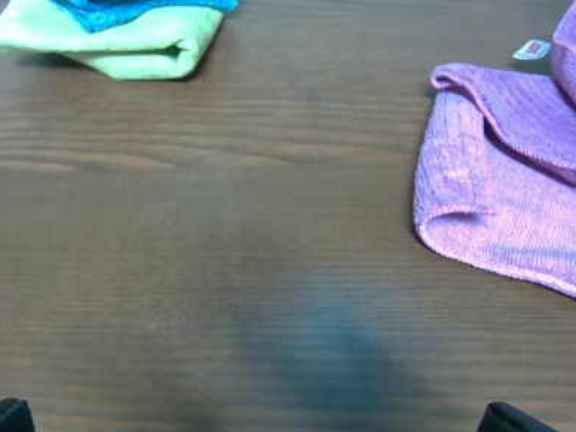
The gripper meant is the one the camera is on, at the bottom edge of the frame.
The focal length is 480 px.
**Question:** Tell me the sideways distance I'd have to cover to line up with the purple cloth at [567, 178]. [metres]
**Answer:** right by 0.191 m

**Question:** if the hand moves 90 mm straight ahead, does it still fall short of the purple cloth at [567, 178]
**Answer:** yep

